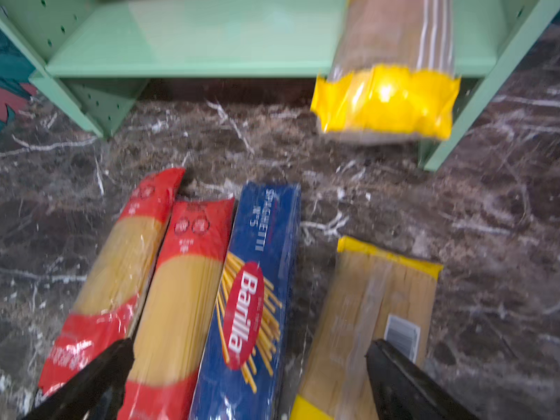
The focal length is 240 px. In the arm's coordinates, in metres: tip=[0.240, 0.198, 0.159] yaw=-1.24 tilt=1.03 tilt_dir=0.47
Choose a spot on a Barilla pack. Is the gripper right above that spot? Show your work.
Barilla pack: at (253, 291)
Where the gripper would land: (278, 360)
Offset right in the picture ≈ -0.018 m
Offset up in the picture ≈ 0.050 m
Picture right, in the arm's axes = (cos(yaw), sin(yaw)) = (cos(-1.24), sin(-1.24)) = (0.325, -0.946)
Picture up, in the arm's axes = (-sin(yaw), cos(yaw)) = (0.946, 0.325)
Move = offset right × picture right + offset up × picture up = -0.018 × (0.325, -0.946) + 0.050 × (0.946, 0.325) = (0.041, 0.033) m
Goal = tip + move = (0.240, 0.198) + (0.041, 0.033) = (0.281, 0.231) m
Distance to move = √(0.041² + 0.033²) = 0.053 m
Lined up (within 0.02 m)? 0.053 ≥ 0.02, so no
